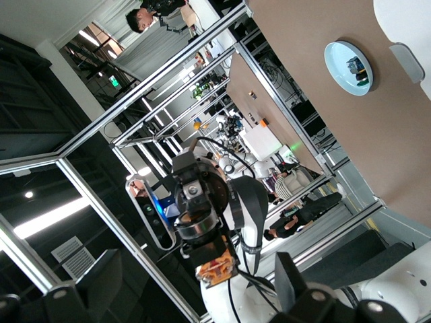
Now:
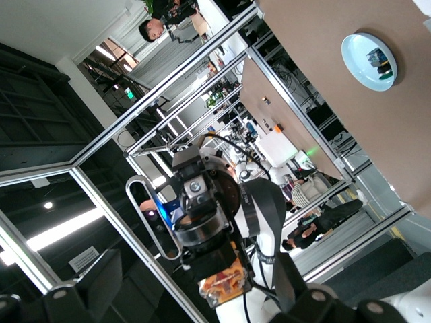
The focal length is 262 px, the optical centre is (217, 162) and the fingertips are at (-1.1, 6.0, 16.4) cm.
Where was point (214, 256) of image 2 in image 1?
[208, 247]
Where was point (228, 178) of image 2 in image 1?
[218, 179]
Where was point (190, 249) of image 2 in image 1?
[189, 241]
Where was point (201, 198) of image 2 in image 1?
[198, 199]
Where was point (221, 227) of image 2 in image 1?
[214, 224]
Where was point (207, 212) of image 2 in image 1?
[204, 212]
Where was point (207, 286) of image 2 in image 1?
[202, 271]
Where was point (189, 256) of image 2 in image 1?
[188, 247]
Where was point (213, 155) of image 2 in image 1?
[204, 156]
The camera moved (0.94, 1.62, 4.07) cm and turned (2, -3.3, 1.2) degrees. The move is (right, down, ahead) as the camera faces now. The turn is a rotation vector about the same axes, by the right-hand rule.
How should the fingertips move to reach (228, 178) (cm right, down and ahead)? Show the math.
Same point in image 1: (218, 179)
Lens distortion: small
Corrected for the turn = (218, 179) rotated by (-2, 3.3, -1.2) degrees = (234, 188)
Parallax in y = 188 - 178 = 10 px
Pixels from centre = 188 - 162 = 26 px
Depth = (focal length * move down - pixels from centre * move ahead) / parallax = (262 * 1.62 - 26 * 4.07) / 10 = (424.44 - 105.82) / 10 = 318.62 / 10 = 31.9 cm
Right of the camera = (x - centre x) * depth / focal length = (228 - 217) * 31.9 / 262 = 1.3 cm
Down from the camera = (y - centre y) * depth / focal length = (178 - 162) * 31.9 / 262 = 1.9 cm
Offset = (right, down, depth) - fingertips = (1.3, 1.9, 31.9) - (-1.1, 6.0, 16.4) = (2.4, -4.1, 15.5) cm
Between the fingers? no
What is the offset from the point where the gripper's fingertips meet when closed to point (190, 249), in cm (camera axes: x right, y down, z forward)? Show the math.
Same point in image 1: (189, 241)
Lens distortion: small
Corrected for the turn = (189, 241) rotated by (-2, 3.3, -1.2) degrees = (206, 251)
Parallax in x = 206 - 190 = 16 px
Pixels from centre = 206 - 217 = -11 px
Depth = (focal length * move right - pixels from centre * move ahead) / parallax = (262 * 0.94 - (-11) * 4.07) / 16 = (246.28 - (-44.77)) / 16 = 291.05 / 16 = 18.2 cm
Right of the camera = (x - centre x) * depth / focal length = (190 - 217) * 18.2 / 262 = -1.9 cm
Down from the camera = (y - centre y) * depth / focal length = (249 - 162) * 18.2 / 262 = 6.0 cm
Offset = (right, down, depth) - fingertips = (-1.9, 6.0, 18.2) - (-1.1, 6.0, 16.4) = (-0.8, 0.0, 1.8) cm
Between the fingers? no
